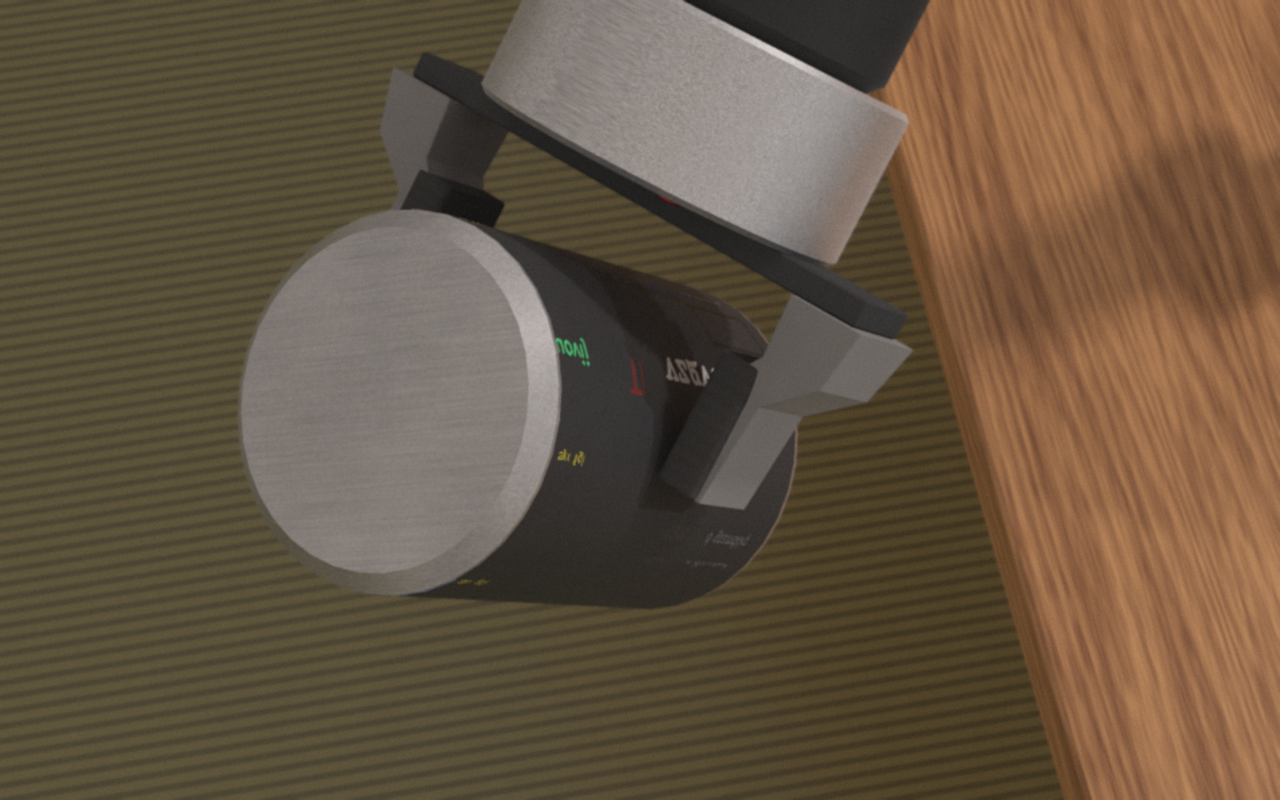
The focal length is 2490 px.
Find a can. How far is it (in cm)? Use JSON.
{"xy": [490, 420], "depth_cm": 45.9}
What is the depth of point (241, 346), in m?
1.707
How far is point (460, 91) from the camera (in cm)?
52.4
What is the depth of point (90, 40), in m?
1.835
